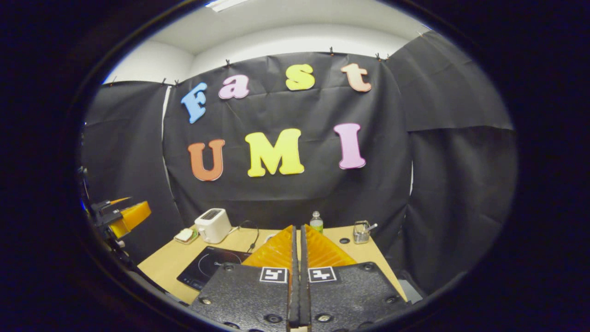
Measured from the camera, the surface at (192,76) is 709mm away.
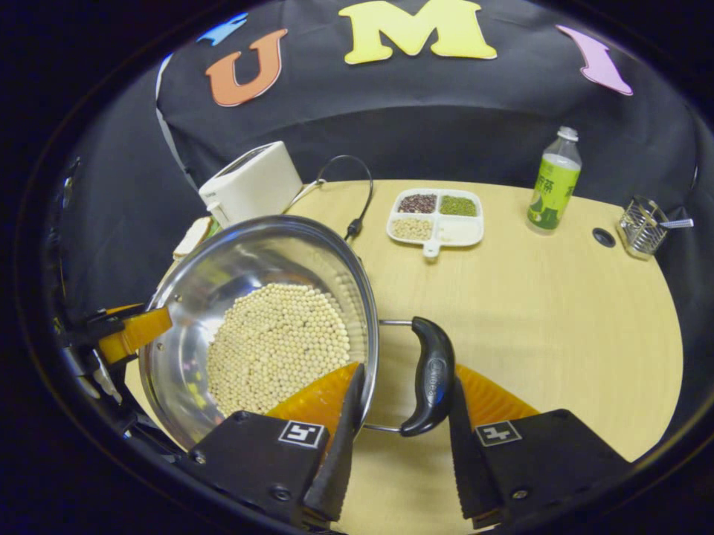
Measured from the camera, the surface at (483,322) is 253mm away.
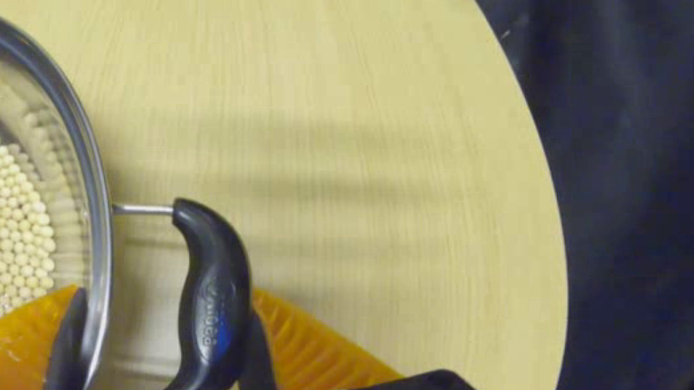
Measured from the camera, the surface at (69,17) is 220mm away.
